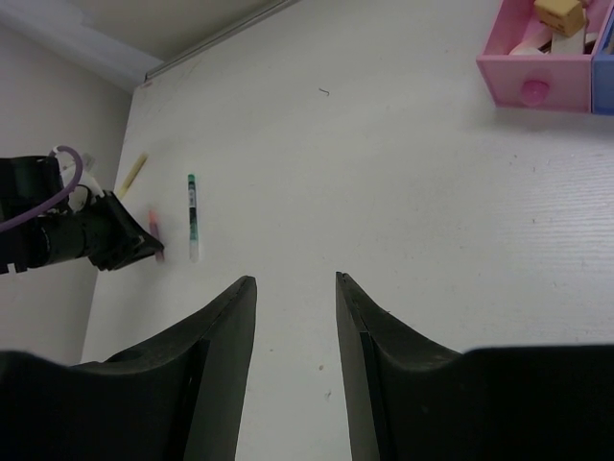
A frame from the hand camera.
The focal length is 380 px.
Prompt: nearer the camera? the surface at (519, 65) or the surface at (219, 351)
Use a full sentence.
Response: Between the surface at (519, 65) and the surface at (219, 351), the lens is nearest to the surface at (219, 351).

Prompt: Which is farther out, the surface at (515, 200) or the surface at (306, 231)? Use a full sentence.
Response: From the camera's viewpoint, the farther of the surface at (515, 200) and the surface at (306, 231) is the surface at (306, 231).

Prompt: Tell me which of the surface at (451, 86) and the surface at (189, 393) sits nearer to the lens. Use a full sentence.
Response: Between the surface at (451, 86) and the surface at (189, 393), the lens is nearest to the surface at (189, 393).

